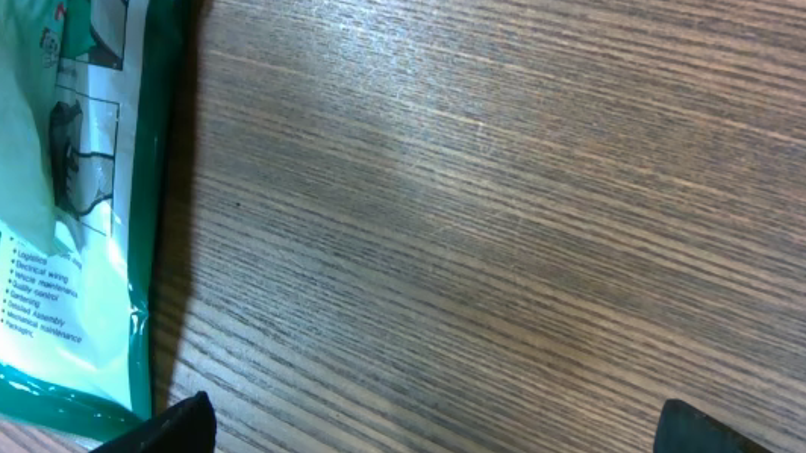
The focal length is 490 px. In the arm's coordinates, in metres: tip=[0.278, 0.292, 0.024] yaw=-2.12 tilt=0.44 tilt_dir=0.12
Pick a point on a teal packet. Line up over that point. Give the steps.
Teal packet: pixel (50, 309)
Spot straight below the gripper: (473, 364)
Error right in the picture ≈ -0.138 m
Error up in the picture ≈ 0.007 m
Picture right, in the arm's axes = (cos(yaw), sin(yaw)) = (cos(-2.12), sin(-2.12)) = (-0.522, -0.853)
Picture up, in the arm's axes = (-sin(yaw), cos(yaw)) = (0.853, -0.522)
Move = error right × picture right + error up × picture up = -0.138 × (-0.522, -0.853) + 0.007 × (0.853, -0.522) = (0.078, 0.114) m
Goal = tip + move = (0.278, 0.292) + (0.078, 0.114) = (0.356, 0.406) m
Length of the move = √(0.078² + 0.114²) = 0.138 m
Lined up before the move (within 0.02 m)? 0.138 ≥ 0.02, so no
